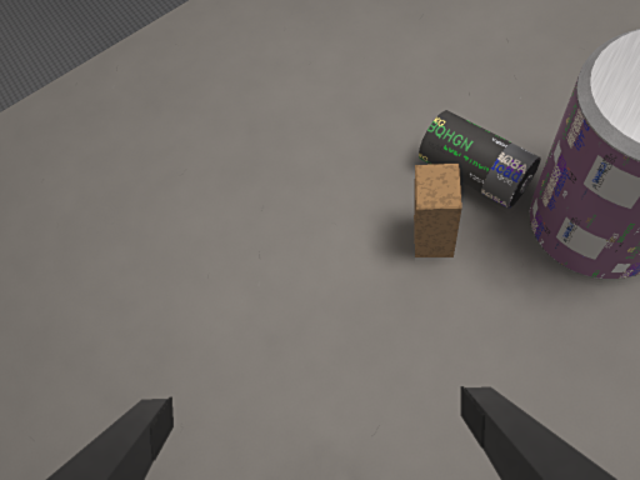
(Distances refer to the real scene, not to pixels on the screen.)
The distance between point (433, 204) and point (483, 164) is 5.8 centimeters.
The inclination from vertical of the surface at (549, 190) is 0 deg.
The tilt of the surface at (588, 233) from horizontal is 90 deg.
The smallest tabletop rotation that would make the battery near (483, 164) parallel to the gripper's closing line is 42 deg.
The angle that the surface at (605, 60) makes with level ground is 1 deg.
